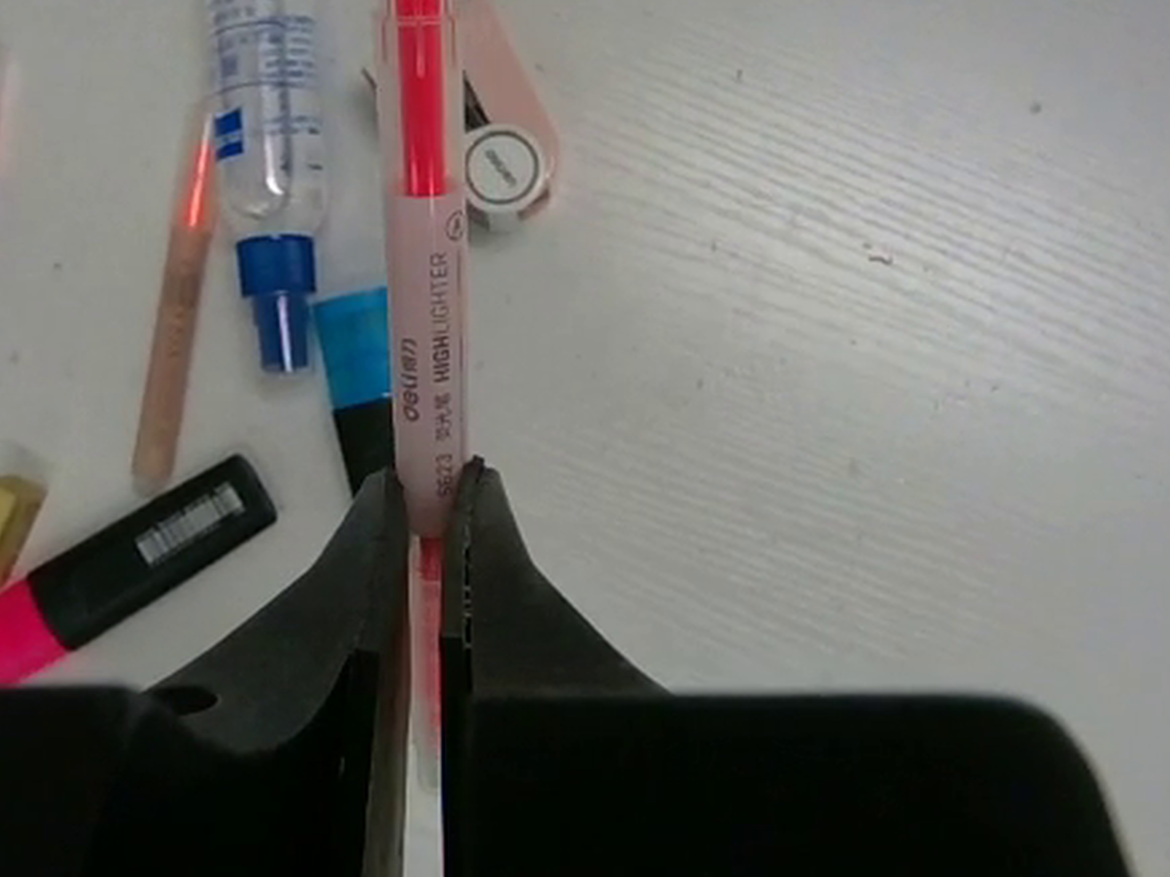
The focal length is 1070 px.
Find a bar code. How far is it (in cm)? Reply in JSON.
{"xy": [219, 504], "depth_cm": 31.0}
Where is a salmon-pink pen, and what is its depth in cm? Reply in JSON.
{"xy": [415, 25], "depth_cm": 11.6}
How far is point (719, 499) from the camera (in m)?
0.312
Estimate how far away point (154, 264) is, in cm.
32.9
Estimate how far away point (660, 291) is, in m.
0.317
